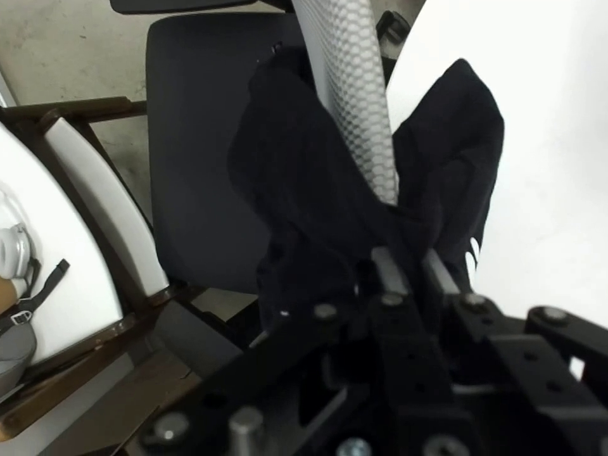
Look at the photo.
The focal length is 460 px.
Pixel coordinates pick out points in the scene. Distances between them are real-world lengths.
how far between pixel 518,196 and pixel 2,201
835mm

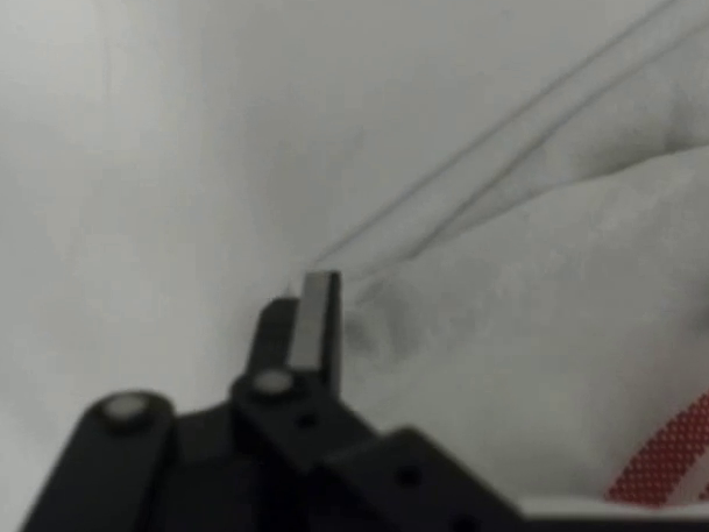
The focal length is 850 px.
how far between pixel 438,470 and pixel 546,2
119mm

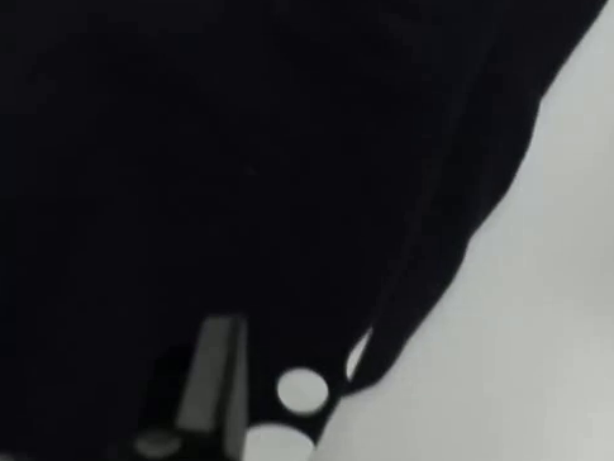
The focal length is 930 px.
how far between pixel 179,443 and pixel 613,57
222mm

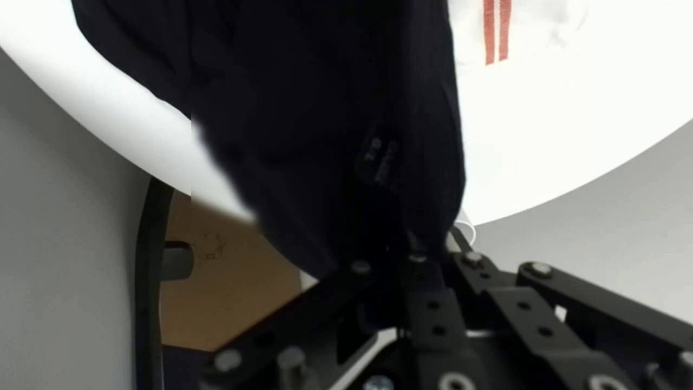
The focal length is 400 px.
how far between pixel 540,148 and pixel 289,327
547mm

